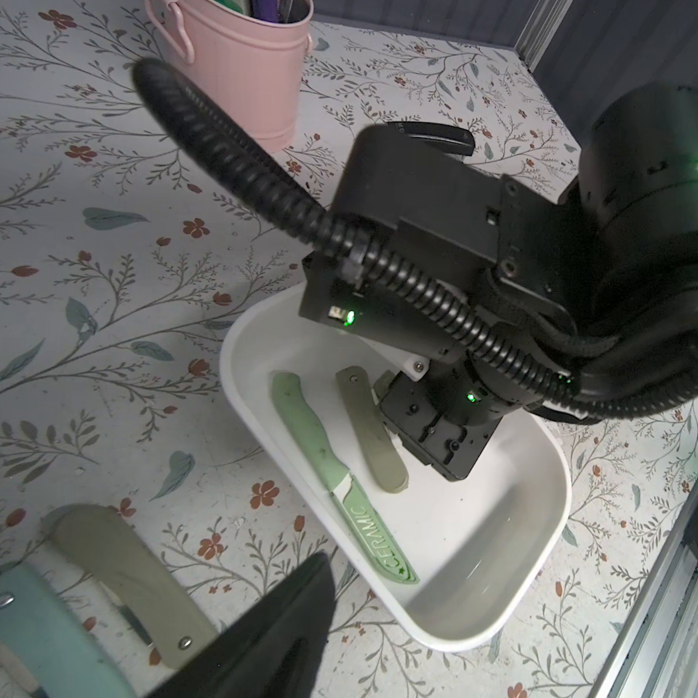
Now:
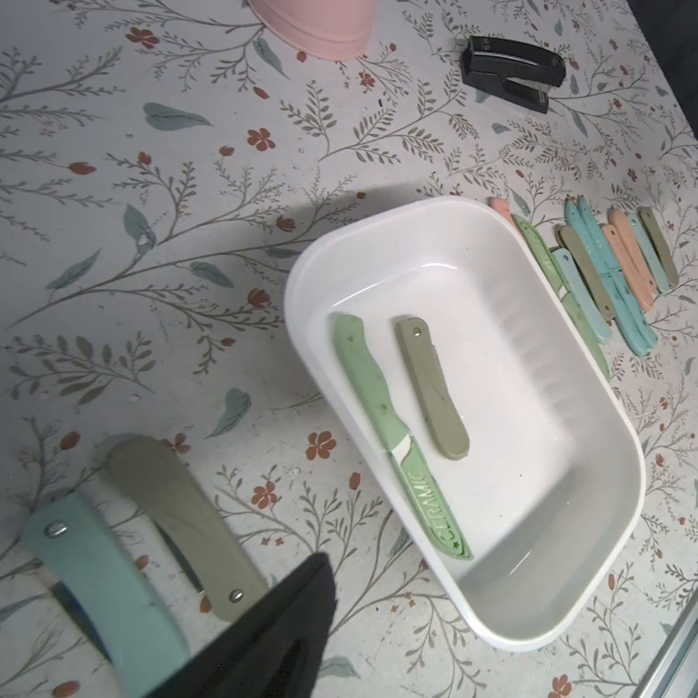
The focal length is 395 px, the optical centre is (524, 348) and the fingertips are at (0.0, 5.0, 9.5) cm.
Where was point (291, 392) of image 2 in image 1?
[233, 448]
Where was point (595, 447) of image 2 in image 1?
[529, 465]
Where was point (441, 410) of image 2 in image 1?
[378, 448]
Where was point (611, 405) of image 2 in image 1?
[536, 425]
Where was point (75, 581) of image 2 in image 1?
[23, 648]
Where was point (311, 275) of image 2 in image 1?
[245, 340]
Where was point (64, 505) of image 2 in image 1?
[11, 578]
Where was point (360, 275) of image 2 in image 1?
[295, 334]
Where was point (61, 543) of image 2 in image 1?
[8, 613]
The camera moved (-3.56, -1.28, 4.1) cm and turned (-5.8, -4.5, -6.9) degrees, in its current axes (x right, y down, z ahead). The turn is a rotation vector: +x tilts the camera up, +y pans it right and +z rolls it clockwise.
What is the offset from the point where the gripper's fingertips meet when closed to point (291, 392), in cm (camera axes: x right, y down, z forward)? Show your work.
Match in image 1: (233, 448)
Lens distortion: small, but non-square pixels can throw off triangulation
Estimated depth ≈ 24.1 cm
Right of the camera ≈ -14.3 cm
Down from the camera ≈ 2.5 cm
From the fingertips = (right, down, depth) - fingertips = (-14.3, 2.5, 24.1) - (0.0, 5.0, 9.5) = (-14.3, -2.5, 14.6) cm
Between the fingers? no
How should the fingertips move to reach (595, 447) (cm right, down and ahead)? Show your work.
Match in image 1: (529, 465)
Lens distortion: small
Without the rotation = (529, 465) rotated by (5.8, 4.5, 6.9) degrees = (548, 425)
Shift in x = 548 - 595 = -47 px
Pixels from centre = 548 - 524 = 24 px
Depth = (focal length * move right - pixels from centre * move ahead) / shift = (395 * (-3.56) - 24 * 4.1) / (-47) = (-1406.2 - 98.4) / (-47) = -1504.6 / (-47) = 32.0 cm
Right of the camera ≈ 5.8 cm
Down from the camera ≈ 7.6 cm
From the fingertips = (right, down, depth) - fingertips = (5.8, 7.6, 32.0) - (0.0, 5.0, 9.5) = (5.8, 2.6, 22.5) cm
Between the fingers? no
